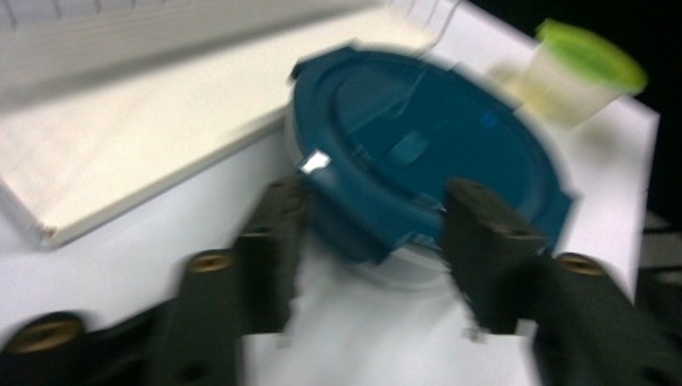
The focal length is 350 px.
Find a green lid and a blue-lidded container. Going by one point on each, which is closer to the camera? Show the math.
Green lid: pixel (587, 53), depth ≈ 36.2 cm
Blue-lidded container: pixel (399, 127), depth ≈ 17.8 cm
Compare the depths: 17.8 < 36.2
Closer: blue-lidded container
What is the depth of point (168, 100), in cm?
21.7
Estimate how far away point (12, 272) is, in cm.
14.8
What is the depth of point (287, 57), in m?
0.286
